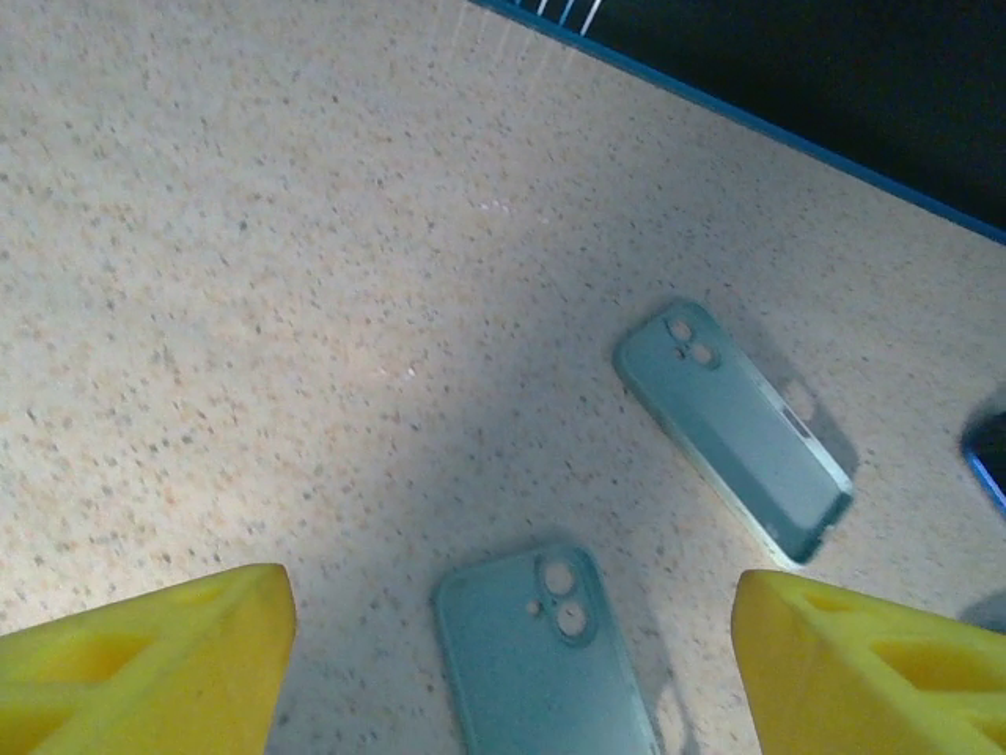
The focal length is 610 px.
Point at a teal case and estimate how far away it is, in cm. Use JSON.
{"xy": [734, 430], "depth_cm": 34.4}
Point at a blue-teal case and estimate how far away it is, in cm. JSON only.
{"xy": [543, 662], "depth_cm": 25.3}
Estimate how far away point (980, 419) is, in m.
0.422
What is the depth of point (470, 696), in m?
0.239
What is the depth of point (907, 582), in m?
0.339
